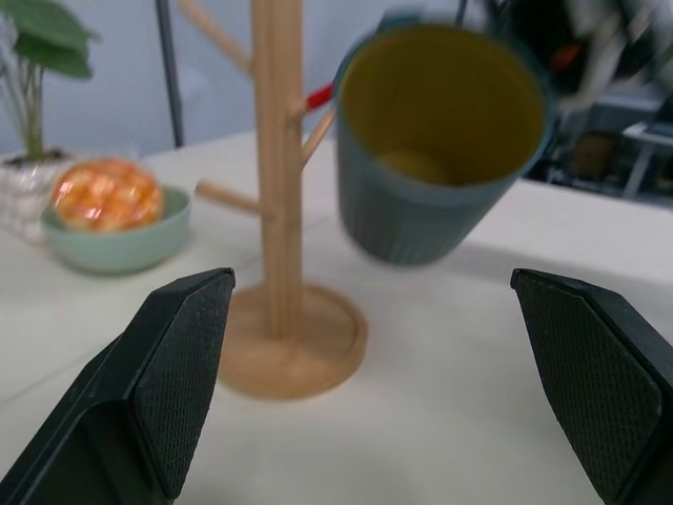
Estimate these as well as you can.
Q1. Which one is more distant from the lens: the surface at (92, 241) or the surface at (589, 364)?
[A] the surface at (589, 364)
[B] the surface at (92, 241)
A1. B

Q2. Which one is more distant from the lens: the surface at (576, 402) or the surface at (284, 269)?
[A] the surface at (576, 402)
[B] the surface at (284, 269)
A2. B

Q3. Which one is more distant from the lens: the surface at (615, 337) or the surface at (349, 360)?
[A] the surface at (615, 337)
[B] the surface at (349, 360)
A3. B

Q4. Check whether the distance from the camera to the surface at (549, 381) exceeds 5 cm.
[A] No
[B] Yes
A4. B

